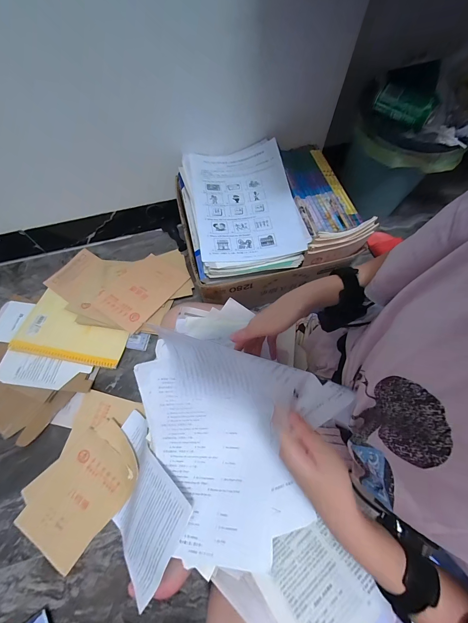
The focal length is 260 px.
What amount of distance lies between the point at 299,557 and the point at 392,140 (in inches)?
29.52

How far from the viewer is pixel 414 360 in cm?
23.7

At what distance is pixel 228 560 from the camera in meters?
0.374

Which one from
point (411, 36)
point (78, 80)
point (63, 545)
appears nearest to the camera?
point (411, 36)

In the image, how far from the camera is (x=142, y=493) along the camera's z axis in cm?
46.9

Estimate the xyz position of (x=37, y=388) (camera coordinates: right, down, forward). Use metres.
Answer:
(-0.434, 0.171, 0.580)

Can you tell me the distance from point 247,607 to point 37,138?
3.637 ft

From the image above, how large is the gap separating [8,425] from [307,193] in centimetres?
82.6

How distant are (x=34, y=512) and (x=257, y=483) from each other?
463 millimetres

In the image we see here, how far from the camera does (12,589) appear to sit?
481mm

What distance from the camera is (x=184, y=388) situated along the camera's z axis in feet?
1.548

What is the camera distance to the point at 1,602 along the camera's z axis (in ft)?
1.558

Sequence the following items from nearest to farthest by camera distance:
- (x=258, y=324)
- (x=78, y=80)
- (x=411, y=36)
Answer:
(x=258, y=324)
(x=411, y=36)
(x=78, y=80)

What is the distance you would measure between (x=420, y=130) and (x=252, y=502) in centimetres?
76.1

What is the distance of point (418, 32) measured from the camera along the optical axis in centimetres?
45.5

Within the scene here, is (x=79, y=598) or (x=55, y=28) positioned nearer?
(x=79, y=598)

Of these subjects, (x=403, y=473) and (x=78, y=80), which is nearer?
(x=403, y=473)

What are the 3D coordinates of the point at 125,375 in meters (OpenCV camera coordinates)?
(-0.258, 0.154, 0.627)

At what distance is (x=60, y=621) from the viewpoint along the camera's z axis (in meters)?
0.466

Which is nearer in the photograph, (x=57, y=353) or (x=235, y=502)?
(x=235, y=502)

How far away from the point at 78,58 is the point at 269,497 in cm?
92.6

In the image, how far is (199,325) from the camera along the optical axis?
0.478m

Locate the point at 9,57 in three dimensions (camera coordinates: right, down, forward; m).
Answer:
(-0.523, -0.592, 0.613)
